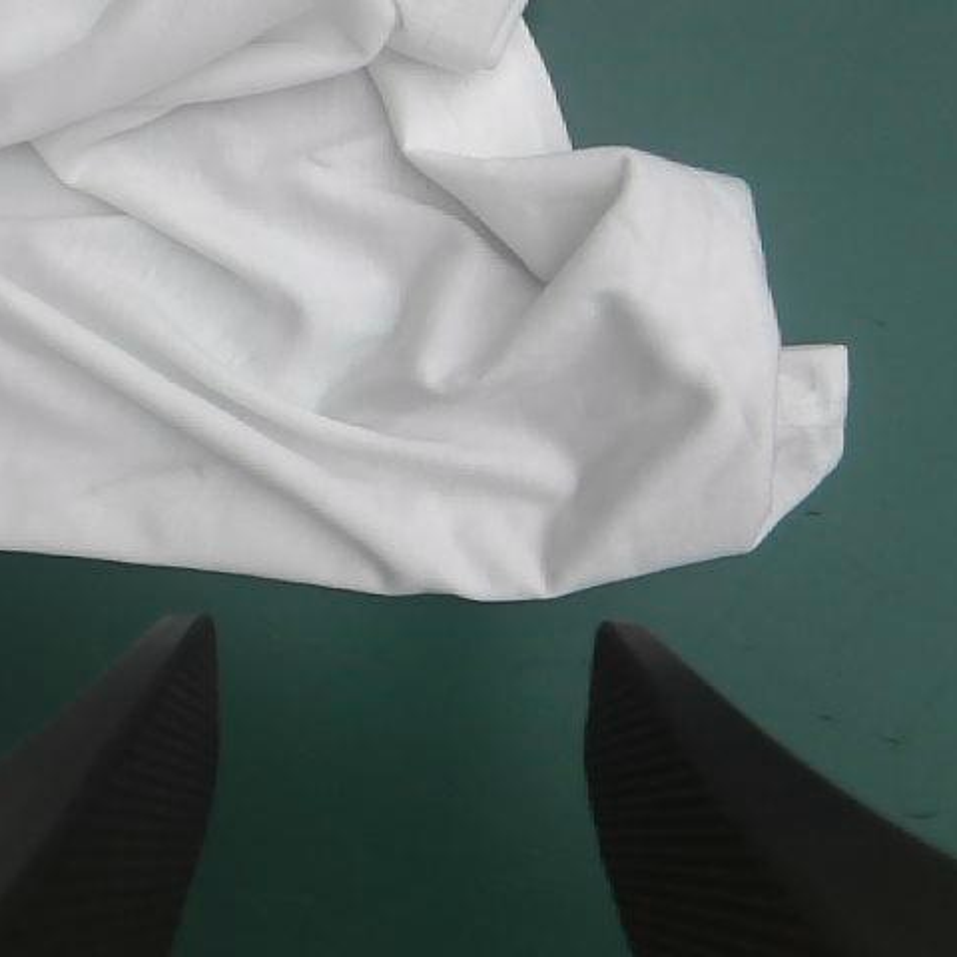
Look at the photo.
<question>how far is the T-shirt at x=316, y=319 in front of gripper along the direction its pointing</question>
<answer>About 0.165 m, forward only.</answer>
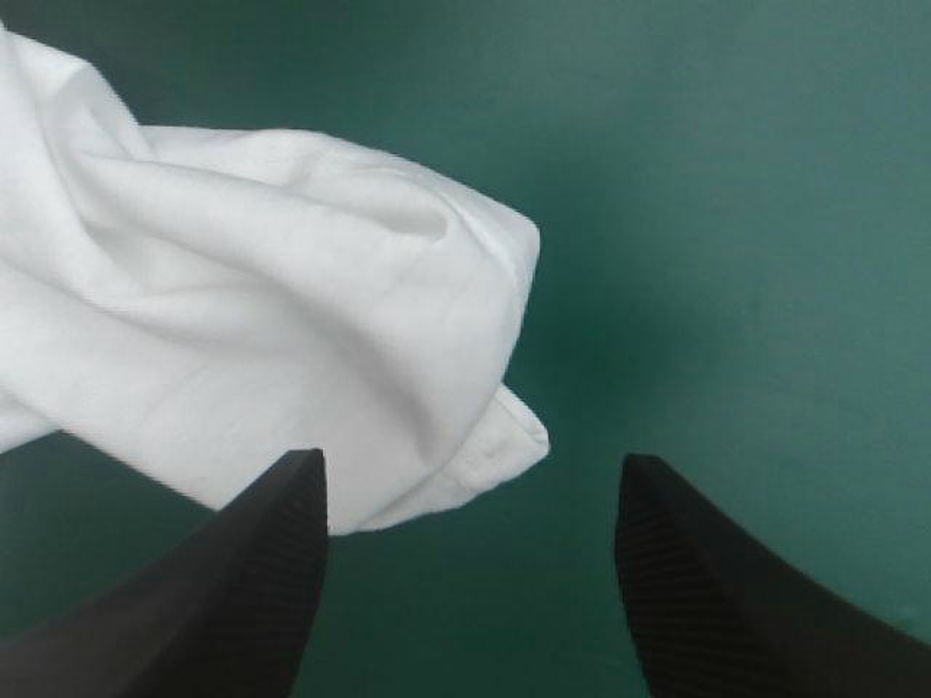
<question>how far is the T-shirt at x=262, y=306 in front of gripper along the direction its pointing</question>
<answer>About 0.049 m, forward only.</answer>
